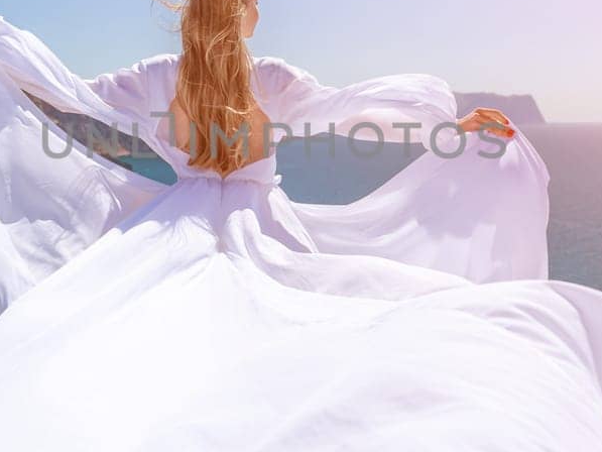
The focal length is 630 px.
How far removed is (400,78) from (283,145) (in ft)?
2.54

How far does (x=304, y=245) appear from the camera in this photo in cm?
297

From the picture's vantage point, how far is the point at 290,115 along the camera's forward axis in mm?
3362

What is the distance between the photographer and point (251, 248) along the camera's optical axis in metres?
2.77

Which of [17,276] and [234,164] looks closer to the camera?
[17,276]

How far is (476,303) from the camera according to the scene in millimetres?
1657

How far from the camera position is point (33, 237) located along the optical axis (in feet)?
9.44

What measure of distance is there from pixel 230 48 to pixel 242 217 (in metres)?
0.85

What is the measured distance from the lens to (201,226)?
283 centimetres

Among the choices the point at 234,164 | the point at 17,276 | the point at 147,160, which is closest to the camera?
the point at 17,276

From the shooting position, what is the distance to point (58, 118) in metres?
3.39

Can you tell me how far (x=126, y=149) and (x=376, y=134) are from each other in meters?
1.45

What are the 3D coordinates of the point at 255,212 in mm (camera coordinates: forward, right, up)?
(2998, -227, 79)

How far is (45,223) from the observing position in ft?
9.63

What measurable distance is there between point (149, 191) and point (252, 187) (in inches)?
22.3

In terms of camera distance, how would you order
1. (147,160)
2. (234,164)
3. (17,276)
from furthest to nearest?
(147,160)
(234,164)
(17,276)

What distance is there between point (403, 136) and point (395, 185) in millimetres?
273

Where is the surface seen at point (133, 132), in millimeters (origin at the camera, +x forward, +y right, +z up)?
(3270, -903, 506)

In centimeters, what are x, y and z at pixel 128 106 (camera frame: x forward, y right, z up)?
(330, -95, 65)

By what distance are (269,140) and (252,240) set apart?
0.66 m

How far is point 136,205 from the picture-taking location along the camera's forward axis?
10.7 feet

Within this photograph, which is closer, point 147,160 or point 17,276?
point 17,276
